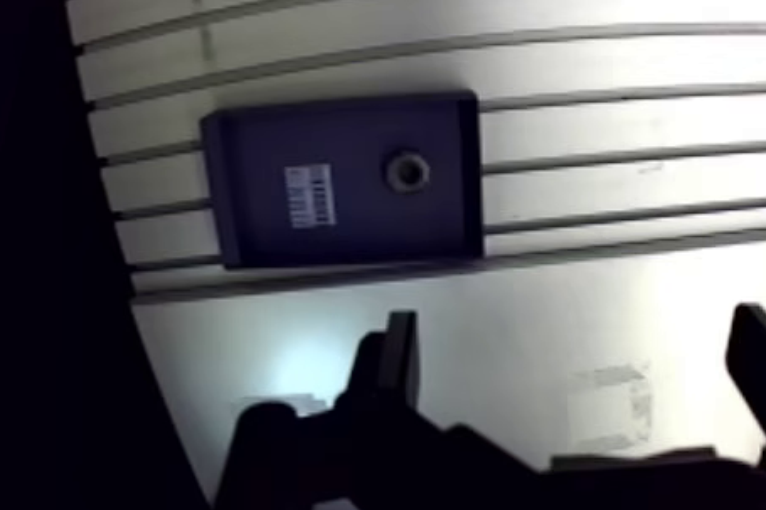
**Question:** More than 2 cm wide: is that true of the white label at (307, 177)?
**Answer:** yes

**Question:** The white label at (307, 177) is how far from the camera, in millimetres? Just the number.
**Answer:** 494

